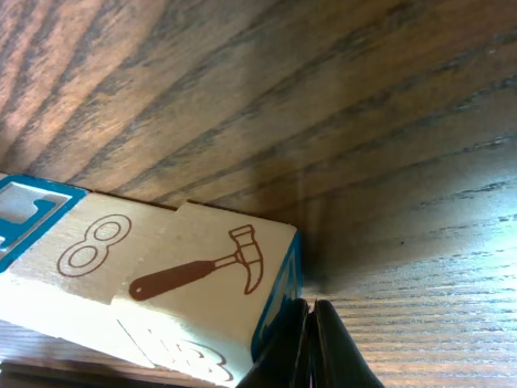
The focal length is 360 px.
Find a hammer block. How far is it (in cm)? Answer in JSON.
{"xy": [200, 321], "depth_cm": 6.9}
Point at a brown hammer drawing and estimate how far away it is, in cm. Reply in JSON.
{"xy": [156, 283], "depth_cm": 7.5}
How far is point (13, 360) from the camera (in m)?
0.342
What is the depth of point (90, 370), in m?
0.274
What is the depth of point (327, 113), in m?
0.062
